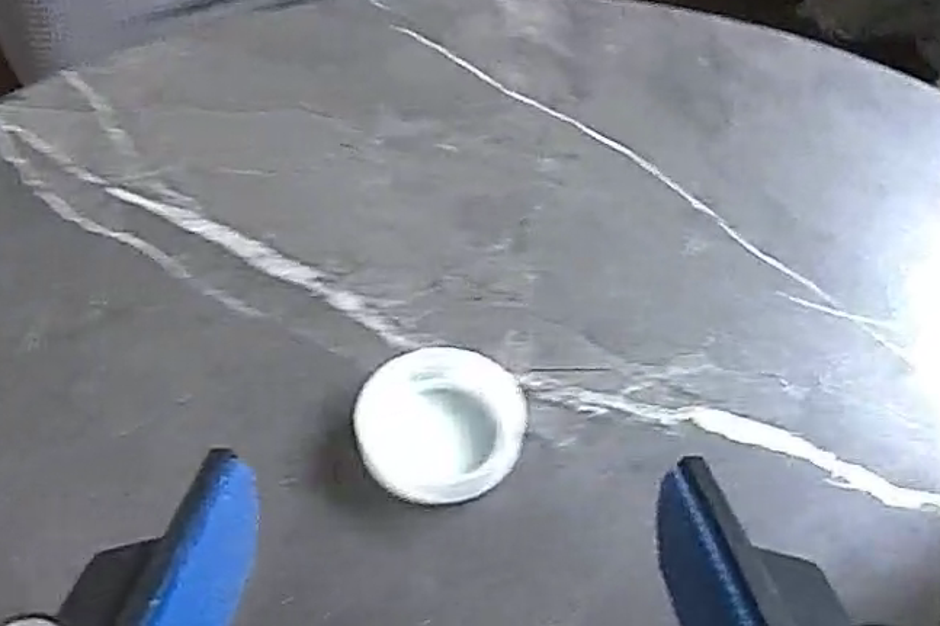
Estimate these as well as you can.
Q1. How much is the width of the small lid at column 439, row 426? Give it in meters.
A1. Close to 0.034 m.

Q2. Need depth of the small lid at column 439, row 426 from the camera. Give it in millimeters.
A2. Around 171 mm.

